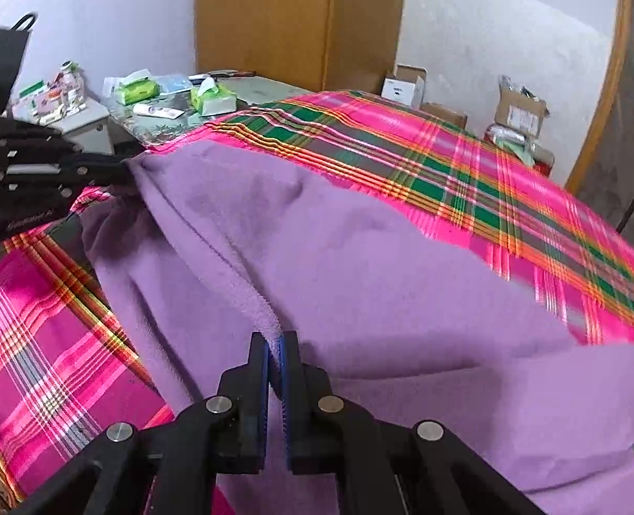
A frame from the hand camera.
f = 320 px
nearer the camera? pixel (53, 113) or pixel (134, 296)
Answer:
Pixel (134, 296).
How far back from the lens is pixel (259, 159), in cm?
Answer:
25.8 centimeters.
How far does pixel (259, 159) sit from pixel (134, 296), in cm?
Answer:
15.1 centimeters.
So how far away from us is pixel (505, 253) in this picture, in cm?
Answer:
28.7 centimeters.
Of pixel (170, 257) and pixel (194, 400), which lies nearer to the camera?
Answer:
Pixel (194, 400).
